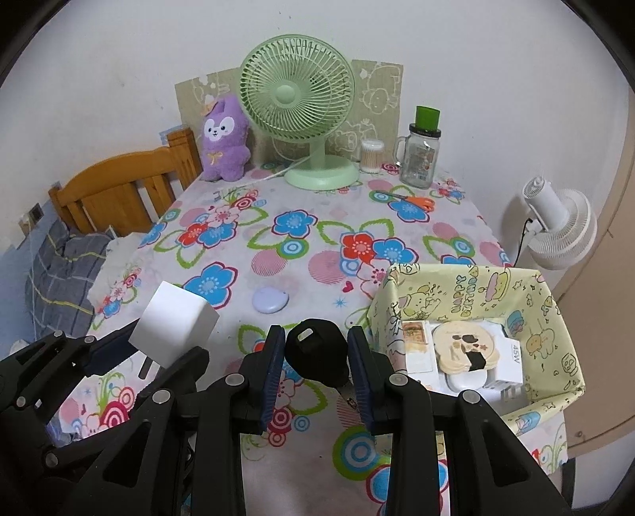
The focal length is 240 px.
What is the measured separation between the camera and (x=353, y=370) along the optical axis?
9.5 cm

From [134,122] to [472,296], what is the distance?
921mm

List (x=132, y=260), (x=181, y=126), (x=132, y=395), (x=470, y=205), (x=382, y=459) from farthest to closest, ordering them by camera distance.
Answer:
(x=181, y=126)
(x=470, y=205)
(x=132, y=260)
(x=132, y=395)
(x=382, y=459)

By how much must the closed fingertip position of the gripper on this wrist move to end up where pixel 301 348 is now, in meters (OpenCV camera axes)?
(-0.008, 0.000, -0.016)

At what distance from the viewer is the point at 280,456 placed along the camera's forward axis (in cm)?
17.8

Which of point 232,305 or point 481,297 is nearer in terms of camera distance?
point 481,297

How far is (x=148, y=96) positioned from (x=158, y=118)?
8.7cm

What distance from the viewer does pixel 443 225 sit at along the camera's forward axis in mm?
402

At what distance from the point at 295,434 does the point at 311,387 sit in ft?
0.169

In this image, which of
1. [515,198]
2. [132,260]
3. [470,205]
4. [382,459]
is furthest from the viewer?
[515,198]

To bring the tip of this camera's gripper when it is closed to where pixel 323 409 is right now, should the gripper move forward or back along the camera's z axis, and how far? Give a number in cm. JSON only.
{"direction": "forward", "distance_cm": 8.2}

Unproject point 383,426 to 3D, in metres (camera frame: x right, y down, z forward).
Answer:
(0.021, 0.049, 0.064)

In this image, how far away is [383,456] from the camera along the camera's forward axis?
0.568 feet

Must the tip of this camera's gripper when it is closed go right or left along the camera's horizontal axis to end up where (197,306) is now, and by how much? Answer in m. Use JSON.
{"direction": "left", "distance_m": 0.064}

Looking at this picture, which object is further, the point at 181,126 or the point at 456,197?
the point at 181,126

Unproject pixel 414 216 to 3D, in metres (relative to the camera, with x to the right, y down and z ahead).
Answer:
(0.182, -0.102, 0.419)

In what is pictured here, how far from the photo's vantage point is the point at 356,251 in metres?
0.359

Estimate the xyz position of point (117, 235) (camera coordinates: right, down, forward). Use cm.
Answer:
(-83.4, -15.5, 76.9)

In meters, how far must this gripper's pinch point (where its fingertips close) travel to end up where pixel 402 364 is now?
0.061

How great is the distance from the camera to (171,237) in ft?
1.336

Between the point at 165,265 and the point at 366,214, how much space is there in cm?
36.2

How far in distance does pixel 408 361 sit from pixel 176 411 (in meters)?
0.204

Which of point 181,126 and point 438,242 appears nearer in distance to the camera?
point 438,242

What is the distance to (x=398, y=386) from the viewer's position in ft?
0.239

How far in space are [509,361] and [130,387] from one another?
0.439 m

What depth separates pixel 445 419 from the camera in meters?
0.061

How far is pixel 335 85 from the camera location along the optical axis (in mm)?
303
